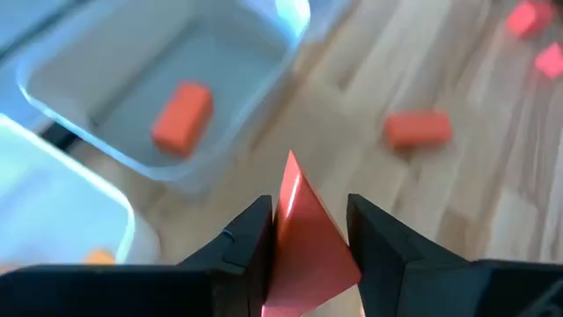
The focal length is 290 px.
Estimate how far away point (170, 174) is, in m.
0.174
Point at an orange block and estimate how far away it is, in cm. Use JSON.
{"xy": [180, 124], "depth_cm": 23.7}
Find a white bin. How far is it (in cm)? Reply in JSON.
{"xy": [222, 43], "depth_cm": 31.0}
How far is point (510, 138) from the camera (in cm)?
29.4
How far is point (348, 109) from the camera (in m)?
0.293
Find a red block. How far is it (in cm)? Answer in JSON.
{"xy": [530, 18], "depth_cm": 34.0}
